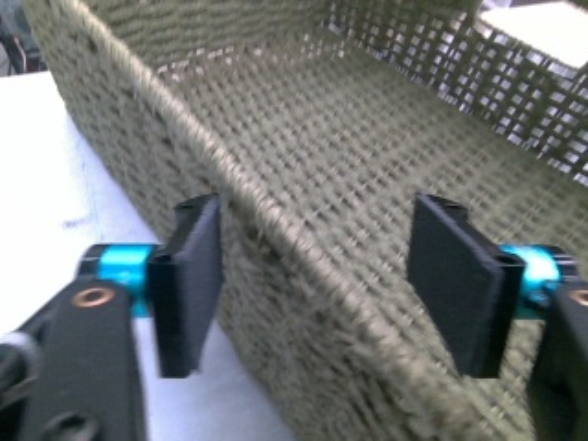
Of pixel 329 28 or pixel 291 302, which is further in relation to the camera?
pixel 329 28

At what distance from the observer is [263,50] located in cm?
36.7

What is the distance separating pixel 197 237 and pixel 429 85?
327mm

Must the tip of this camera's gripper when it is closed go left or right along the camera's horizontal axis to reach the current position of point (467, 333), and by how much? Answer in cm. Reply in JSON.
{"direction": "right", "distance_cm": 2.9}

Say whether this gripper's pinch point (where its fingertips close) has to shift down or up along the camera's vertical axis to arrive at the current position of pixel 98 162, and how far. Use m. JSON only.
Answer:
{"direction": "up", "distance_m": 0.046}

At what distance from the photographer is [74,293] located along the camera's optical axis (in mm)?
66

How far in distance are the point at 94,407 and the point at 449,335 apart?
0.238 feet

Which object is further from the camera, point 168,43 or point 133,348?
point 168,43

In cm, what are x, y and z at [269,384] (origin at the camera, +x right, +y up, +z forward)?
(-1.1, -7.0, 16.9)

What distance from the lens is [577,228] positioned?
259 mm

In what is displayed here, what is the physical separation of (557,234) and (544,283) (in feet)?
0.70

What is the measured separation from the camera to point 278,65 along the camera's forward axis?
13.95 inches

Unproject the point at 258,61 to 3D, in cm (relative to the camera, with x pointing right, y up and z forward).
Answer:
(-3.2, 14.2, 35.5)

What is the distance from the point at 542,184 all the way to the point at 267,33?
0.26 metres

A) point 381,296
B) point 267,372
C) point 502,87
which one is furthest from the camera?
point 502,87

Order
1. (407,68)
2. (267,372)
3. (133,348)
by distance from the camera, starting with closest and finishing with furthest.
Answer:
(133,348), (267,372), (407,68)

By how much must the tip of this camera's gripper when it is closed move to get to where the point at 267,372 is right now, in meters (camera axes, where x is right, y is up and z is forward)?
(-0.017, -0.054, 0.047)

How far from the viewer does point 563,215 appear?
0.27 meters

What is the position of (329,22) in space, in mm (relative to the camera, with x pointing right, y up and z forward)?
(36, 202, 408)

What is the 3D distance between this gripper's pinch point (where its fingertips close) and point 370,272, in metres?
0.12

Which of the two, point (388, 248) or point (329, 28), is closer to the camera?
point (388, 248)

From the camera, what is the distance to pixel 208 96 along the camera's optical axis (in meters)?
0.31

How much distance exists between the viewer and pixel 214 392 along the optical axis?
176 mm

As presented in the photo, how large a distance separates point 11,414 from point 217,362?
0.13 m

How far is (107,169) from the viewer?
0.25 meters

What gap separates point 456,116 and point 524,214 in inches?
4.12

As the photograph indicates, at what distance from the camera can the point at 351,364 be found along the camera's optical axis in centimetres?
10.0
